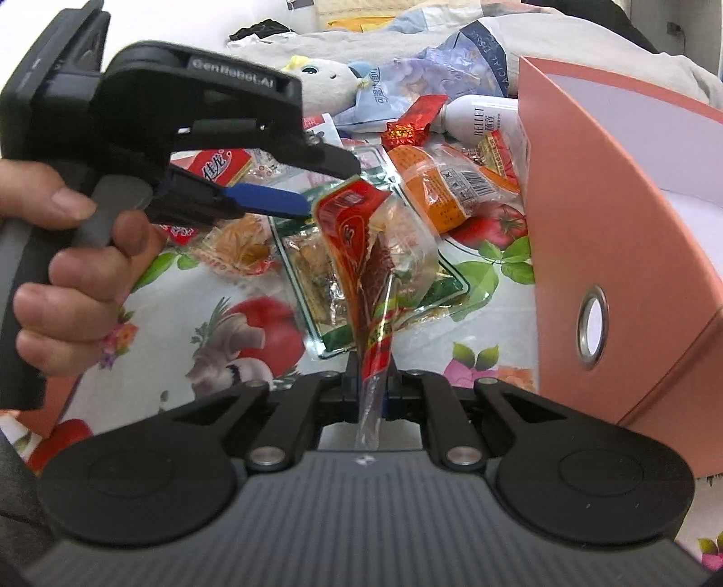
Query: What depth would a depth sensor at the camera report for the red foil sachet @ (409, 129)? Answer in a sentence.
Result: The depth at the red foil sachet @ (409, 129) is 14.0 inches.
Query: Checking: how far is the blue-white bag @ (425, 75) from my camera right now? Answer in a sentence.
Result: The distance from the camera to the blue-white bag @ (425, 75) is 15.2 inches.
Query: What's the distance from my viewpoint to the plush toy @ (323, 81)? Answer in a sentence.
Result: The camera is separated from the plush toy @ (323, 81) by 15.1 inches.
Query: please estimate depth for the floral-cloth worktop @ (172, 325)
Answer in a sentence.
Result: The floral-cloth worktop @ (172, 325) is at a depth of 8.4 inches.
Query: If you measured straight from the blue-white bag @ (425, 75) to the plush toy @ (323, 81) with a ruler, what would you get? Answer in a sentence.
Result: distance from the blue-white bag @ (425, 75) to the plush toy @ (323, 81) is roughly 5.3 inches
